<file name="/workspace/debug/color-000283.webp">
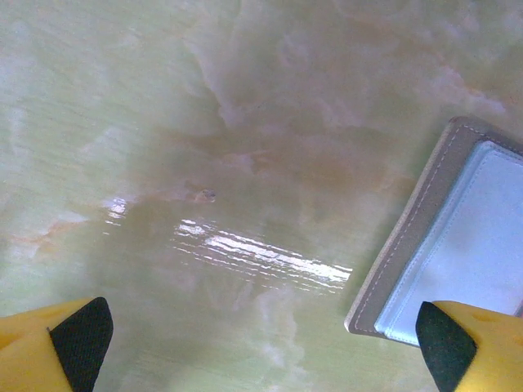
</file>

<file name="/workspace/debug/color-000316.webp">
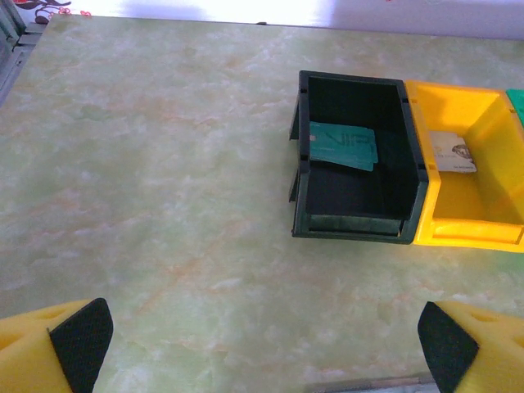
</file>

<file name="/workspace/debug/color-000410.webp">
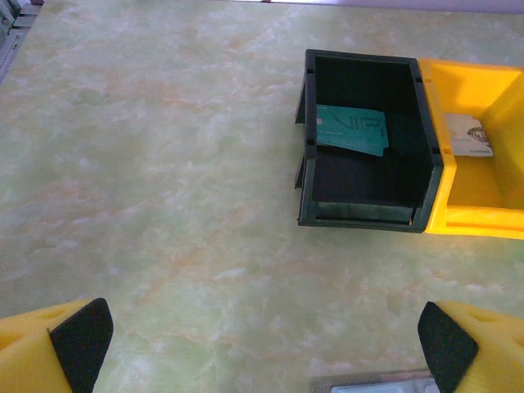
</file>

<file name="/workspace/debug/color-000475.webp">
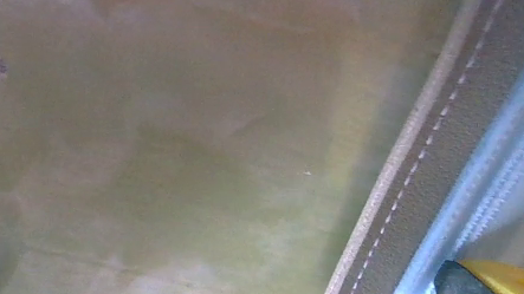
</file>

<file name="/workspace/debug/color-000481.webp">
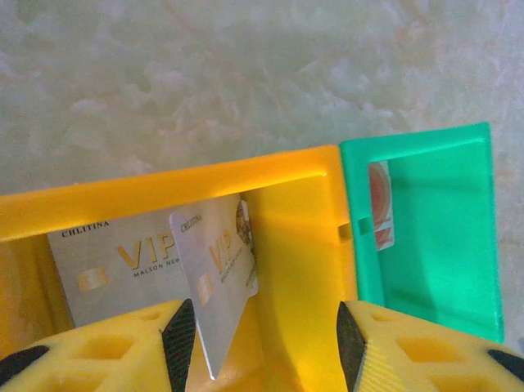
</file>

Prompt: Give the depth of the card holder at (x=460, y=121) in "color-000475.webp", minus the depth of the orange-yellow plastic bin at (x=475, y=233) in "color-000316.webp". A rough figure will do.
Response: -24 cm

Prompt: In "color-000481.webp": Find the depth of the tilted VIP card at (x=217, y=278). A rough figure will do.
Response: about 13 cm

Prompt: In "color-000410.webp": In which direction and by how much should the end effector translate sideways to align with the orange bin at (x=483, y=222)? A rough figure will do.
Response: right 20 cm

